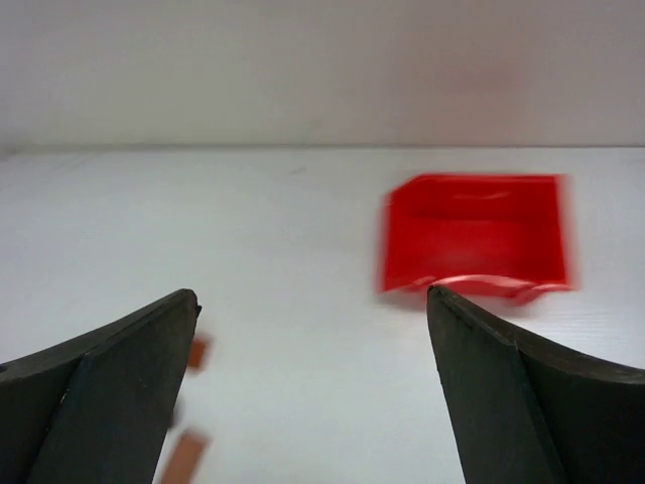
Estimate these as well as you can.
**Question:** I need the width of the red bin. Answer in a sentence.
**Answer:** The width across the red bin works out to 12.4 cm.

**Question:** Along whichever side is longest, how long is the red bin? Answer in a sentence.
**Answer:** The estimated length of the red bin is 19.6 cm.

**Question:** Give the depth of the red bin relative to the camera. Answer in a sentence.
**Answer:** The red bin appears at a camera distance of 46.4 cm.

